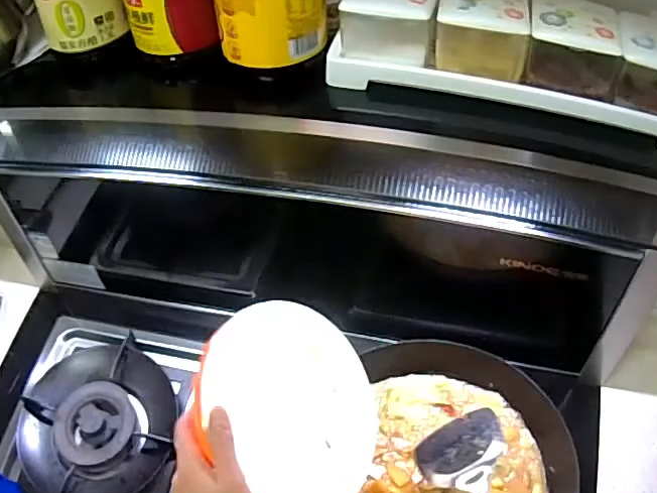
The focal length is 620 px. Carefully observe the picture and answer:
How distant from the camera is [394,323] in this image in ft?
3.01

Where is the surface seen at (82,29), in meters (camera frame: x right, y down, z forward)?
(-0.226, -0.207, 0.520)

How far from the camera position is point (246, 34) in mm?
469

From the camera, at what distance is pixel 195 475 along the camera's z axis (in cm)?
44.2

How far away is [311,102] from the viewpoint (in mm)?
548

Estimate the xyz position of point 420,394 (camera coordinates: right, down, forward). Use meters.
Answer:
(0.108, 0.173, 0.708)

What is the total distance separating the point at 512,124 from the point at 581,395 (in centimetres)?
47.6

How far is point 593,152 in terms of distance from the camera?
18.76 inches

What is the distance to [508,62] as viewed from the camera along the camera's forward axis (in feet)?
1.49

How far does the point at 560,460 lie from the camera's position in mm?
625

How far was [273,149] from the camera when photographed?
0.60 m

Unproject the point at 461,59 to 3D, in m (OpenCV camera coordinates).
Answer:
(0.101, -0.149, 0.465)

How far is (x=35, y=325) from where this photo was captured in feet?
3.09
